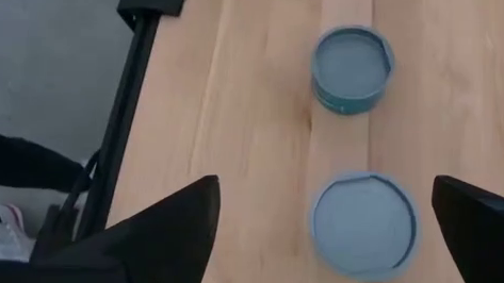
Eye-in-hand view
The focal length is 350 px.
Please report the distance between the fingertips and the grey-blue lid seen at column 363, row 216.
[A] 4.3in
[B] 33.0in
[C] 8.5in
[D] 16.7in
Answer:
[A]
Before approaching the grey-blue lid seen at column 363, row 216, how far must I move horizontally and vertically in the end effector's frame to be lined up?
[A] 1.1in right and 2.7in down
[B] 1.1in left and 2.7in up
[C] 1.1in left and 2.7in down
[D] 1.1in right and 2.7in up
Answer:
[A]
